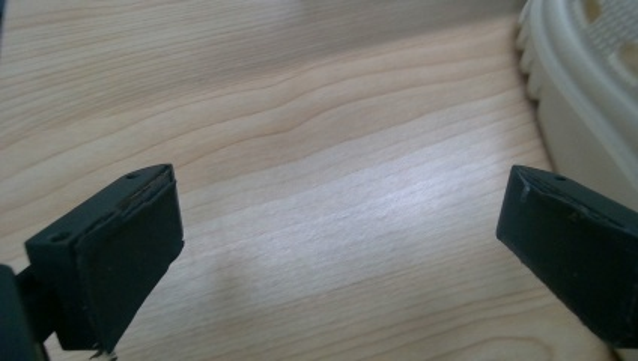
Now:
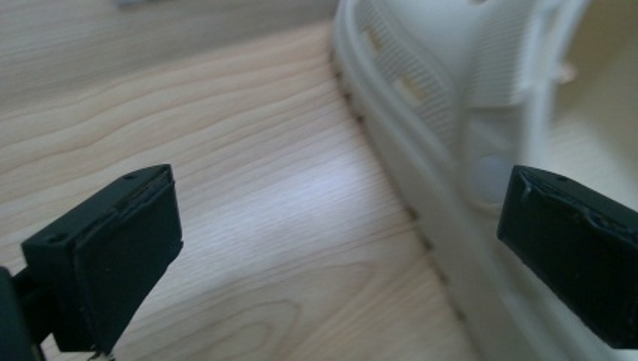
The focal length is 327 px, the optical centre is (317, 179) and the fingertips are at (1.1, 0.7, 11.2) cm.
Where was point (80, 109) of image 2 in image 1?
[276, 92]
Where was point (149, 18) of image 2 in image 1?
[335, 4]
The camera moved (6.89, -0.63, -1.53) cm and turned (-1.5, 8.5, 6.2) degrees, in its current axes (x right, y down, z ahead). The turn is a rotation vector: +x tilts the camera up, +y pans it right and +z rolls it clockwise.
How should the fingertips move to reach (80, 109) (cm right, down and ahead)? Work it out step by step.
Match in image 1: (276, 92)
Lens distortion: small
Without the rotation = (276, 92) rotated by (1.5, -8.5, -6.2) degrees = (215, 88)
Disparity in x = 215 − 80 = 135 px
Pixels from centre = 215 − 317 = -102 px
Depth = (focal length × move right − pixels from centre × move ahead) ÷ disparity = (327 × 6.89 − (-102) × (-1.53)) ÷ 135 = (2253.03 − 156.06) ÷ 135 = 2096.97 ÷ 135 = 15.5 cm
Right of the camera ≈ -11.4 cm
Down from the camera ≈ -3.4 cm
From the fingertips = (right, down, depth) − fingertips = (-11.4, -3.4, 15.5) − (1.1, 0.7, 11.2) = (-12.5, -4.1, 4.3) cm
If I closed now, would that point be between the fingertips? no
